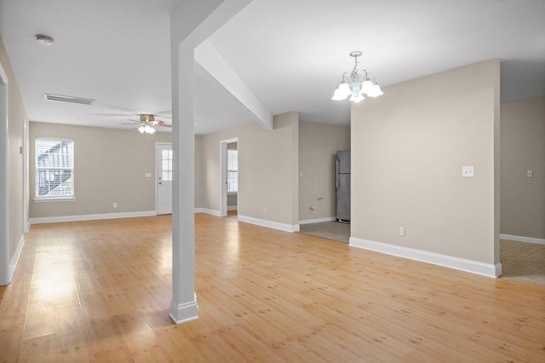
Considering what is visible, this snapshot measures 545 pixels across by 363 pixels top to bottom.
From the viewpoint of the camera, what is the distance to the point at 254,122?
7641mm

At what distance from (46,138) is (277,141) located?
19.4 feet

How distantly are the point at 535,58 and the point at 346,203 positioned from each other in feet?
15.8

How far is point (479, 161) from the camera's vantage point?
3732 millimetres

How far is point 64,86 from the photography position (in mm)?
4730

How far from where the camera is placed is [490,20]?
2.73 m

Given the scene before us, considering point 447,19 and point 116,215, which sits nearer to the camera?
point 447,19

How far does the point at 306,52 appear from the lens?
3473 mm

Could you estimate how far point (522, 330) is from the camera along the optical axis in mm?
2367

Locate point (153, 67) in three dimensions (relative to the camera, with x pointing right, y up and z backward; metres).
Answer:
(-1.55, 1.48, -3.98)

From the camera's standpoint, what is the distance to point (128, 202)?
8.92 meters

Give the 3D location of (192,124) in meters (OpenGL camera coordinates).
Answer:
(-0.68, 0.48, -2.59)

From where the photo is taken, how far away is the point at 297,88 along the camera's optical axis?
15.9 feet

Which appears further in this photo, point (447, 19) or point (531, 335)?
point (447, 19)

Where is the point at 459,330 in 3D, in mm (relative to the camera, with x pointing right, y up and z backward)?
(1444, -1148, -2359)

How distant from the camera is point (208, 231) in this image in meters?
6.63

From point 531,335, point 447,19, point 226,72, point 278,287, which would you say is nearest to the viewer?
point 531,335

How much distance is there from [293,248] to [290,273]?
133 cm

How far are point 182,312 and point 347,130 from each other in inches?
280

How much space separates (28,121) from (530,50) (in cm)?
963

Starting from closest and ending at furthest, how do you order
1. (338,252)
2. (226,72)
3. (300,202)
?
(226,72), (338,252), (300,202)

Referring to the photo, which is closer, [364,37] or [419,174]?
[364,37]

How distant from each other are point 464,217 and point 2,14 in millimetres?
5225
